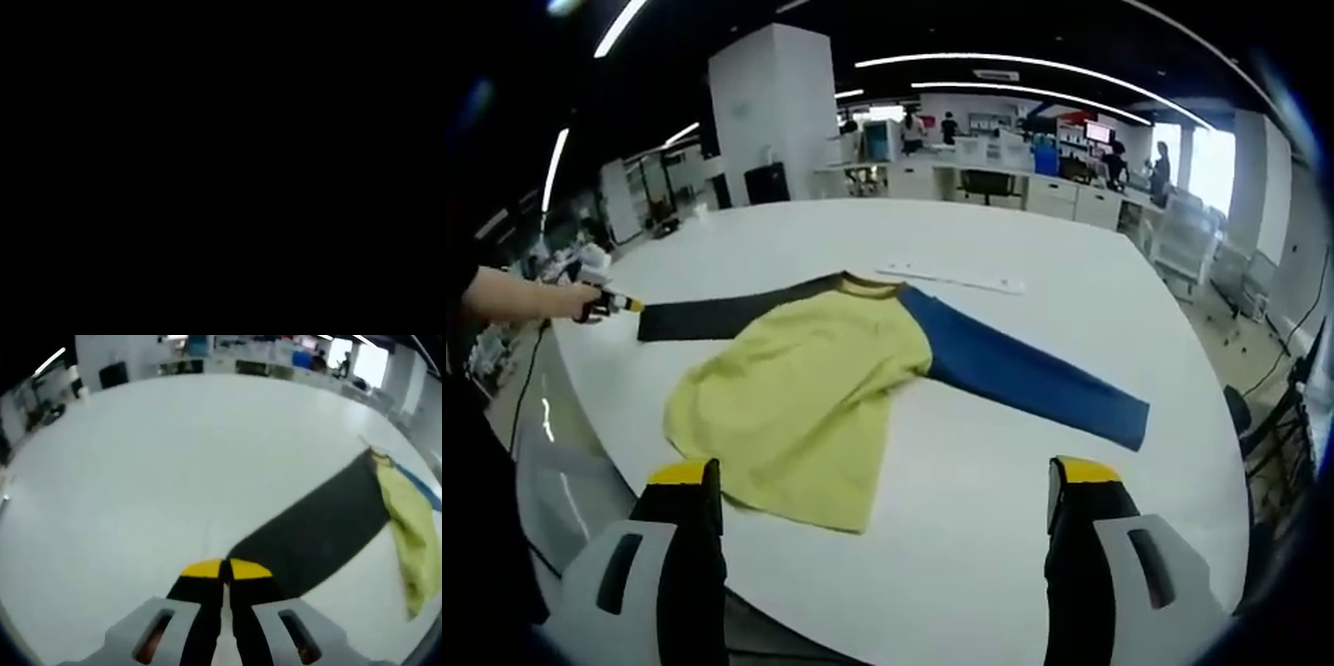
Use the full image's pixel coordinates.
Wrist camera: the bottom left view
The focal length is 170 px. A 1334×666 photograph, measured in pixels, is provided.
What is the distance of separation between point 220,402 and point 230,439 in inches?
8.01

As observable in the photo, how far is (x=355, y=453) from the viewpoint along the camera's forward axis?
0.310 metres

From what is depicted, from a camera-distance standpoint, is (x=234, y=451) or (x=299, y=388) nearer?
(x=234, y=451)

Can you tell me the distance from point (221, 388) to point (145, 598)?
64.3 centimetres

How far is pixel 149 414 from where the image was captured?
38.1 centimetres

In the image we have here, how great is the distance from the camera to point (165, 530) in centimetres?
19.3

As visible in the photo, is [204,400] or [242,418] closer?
[242,418]

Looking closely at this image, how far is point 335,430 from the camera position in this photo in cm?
37.1

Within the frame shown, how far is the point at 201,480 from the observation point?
242mm

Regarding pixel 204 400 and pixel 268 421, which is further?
pixel 204 400

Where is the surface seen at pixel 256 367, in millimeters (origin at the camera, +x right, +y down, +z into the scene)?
(605, -2292, 2192)

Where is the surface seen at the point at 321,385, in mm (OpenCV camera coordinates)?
(1389, -1552, 1590)

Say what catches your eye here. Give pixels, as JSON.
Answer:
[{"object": "black sleeve", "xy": [320, 526]}]

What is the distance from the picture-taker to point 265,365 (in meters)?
2.185

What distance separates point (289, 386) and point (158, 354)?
1954 millimetres

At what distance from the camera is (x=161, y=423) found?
346 mm

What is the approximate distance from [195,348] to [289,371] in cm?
129.1

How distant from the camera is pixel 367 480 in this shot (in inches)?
9.41
